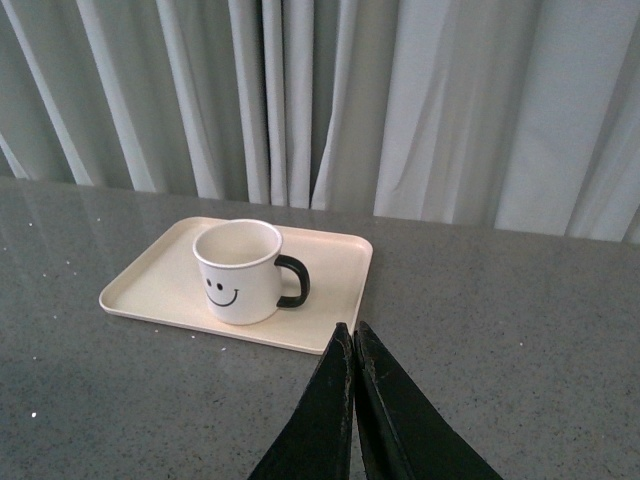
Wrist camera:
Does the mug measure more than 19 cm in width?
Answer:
no
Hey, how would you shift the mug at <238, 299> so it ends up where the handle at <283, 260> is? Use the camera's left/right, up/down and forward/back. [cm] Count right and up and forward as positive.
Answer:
[+4.6, +4.0, +0.0]
